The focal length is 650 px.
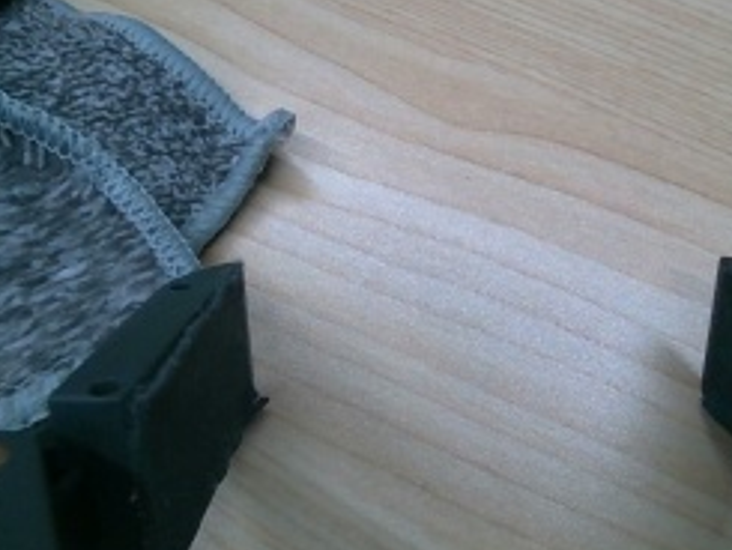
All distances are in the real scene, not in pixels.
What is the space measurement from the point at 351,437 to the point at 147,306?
52 mm

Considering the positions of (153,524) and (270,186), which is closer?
(153,524)

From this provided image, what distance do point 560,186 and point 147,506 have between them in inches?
4.05

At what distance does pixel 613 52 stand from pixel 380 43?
0.183ft

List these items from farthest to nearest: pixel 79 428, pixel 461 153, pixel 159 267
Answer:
1. pixel 461 153
2. pixel 159 267
3. pixel 79 428

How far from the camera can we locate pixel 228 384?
90 millimetres

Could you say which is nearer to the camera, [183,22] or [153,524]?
[153,524]

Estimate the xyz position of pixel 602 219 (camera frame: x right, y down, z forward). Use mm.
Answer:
(50, -12, 133)

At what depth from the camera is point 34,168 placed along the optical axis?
137 millimetres

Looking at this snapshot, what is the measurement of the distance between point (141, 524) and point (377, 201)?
86 millimetres

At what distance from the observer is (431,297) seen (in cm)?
13.1

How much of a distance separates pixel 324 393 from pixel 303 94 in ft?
0.232

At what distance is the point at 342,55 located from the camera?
156 millimetres

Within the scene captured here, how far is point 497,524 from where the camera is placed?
0.114 metres

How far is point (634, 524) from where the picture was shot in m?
0.112

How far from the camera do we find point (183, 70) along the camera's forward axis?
150 mm

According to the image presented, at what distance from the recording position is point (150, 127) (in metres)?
0.145

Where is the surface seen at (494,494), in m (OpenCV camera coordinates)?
(0.023, 0.039, 0.116)

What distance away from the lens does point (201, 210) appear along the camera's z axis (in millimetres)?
138

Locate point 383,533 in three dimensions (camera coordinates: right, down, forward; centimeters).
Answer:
(0.3, 4.6, 11.6)

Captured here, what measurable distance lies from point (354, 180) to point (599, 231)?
5.4 centimetres

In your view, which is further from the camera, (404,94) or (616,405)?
(404,94)

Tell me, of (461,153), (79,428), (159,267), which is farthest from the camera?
(461,153)
